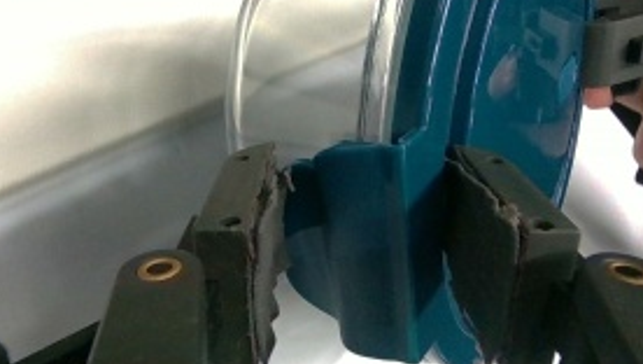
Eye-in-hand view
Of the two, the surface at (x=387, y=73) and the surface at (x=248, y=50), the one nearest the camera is the surface at (x=387, y=73).
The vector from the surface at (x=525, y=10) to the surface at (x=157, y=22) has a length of 14.7 cm.
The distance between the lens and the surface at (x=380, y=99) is 9.7 cm.
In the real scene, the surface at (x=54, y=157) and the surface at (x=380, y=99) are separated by 12.0 cm, point to point.
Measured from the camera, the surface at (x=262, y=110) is 14.9 cm away.
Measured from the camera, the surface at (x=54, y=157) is 16.4 cm away.
